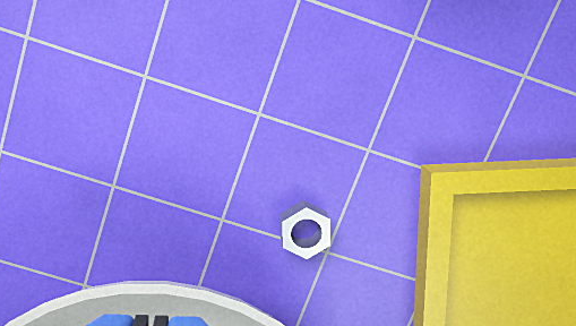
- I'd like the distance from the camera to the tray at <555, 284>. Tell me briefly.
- Looks like 219 mm.
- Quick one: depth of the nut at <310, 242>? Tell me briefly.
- 204 mm from the camera.
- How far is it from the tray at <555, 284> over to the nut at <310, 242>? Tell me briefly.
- Close to 89 mm.
